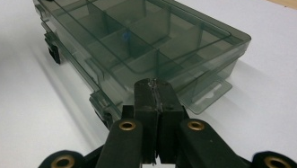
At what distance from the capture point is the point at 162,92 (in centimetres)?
9.0

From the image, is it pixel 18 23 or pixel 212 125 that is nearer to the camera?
pixel 212 125

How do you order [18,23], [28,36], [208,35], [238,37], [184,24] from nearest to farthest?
[238,37] → [208,35] → [184,24] → [28,36] → [18,23]

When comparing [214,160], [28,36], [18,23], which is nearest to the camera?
[214,160]

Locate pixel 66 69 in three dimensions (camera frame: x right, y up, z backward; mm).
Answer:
(-97, 17, -225)

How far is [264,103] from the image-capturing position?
7.36 inches

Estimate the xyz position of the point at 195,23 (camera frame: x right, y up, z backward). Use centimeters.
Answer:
(5.0, 6.5, -21.4)

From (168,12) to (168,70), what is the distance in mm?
94

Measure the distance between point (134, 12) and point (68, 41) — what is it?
0.351 ft

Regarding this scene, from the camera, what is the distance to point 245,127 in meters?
0.172

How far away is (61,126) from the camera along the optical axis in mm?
176

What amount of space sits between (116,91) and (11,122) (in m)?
0.128

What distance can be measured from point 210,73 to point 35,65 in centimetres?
20.3

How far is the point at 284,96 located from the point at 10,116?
0.266 metres

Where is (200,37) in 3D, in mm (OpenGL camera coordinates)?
(55, 50, -213)

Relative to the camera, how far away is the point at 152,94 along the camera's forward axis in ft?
0.291

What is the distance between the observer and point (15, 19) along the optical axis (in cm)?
30.9

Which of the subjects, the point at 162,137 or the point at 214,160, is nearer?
the point at 214,160

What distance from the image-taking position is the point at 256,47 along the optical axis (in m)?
0.240

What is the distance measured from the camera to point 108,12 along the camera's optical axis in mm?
237

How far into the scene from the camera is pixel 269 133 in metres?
0.168

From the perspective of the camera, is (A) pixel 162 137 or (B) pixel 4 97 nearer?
(A) pixel 162 137

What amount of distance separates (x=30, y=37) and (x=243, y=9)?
0.316 metres
